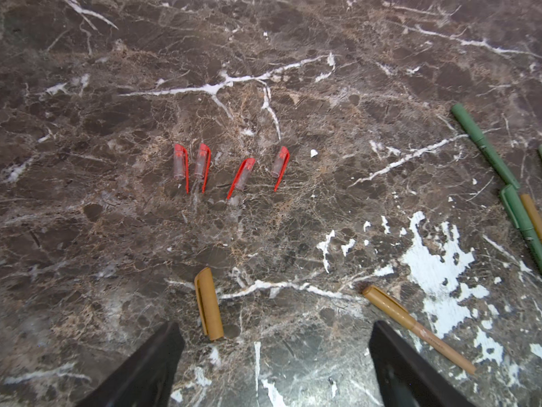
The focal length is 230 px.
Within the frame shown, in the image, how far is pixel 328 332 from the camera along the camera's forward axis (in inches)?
9.00

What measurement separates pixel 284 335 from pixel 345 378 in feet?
0.234

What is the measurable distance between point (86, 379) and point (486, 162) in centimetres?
51.4

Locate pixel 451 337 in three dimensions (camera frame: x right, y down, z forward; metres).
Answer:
(0.199, 0.138, 0.248)

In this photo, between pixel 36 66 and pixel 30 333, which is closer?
pixel 30 333

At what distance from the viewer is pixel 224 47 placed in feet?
0.973

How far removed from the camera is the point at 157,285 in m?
0.215

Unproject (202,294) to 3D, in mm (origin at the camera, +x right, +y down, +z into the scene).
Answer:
(-63, 78, 211)

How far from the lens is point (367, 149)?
29.2 centimetres

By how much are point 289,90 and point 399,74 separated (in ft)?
0.580

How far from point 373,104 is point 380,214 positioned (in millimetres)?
148

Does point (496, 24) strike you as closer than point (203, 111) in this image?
No

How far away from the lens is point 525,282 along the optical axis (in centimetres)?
28.1

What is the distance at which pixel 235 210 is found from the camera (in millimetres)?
245

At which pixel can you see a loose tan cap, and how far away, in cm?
[208,305], 20.8 cm

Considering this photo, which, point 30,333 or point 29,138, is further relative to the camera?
point 29,138

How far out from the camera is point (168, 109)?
10.30 inches

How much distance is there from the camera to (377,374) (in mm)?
89

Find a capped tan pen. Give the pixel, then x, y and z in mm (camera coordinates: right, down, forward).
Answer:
[414, 325], at (148, 118, 233)
